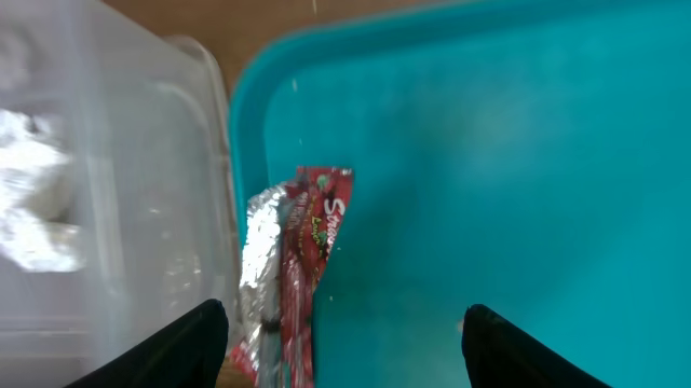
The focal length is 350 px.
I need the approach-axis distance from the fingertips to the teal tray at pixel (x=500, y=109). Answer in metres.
About 0.098 metres
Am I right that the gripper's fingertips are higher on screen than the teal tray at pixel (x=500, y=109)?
No
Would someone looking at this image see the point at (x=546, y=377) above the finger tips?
No
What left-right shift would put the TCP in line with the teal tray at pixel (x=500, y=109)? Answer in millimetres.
74 millimetres right
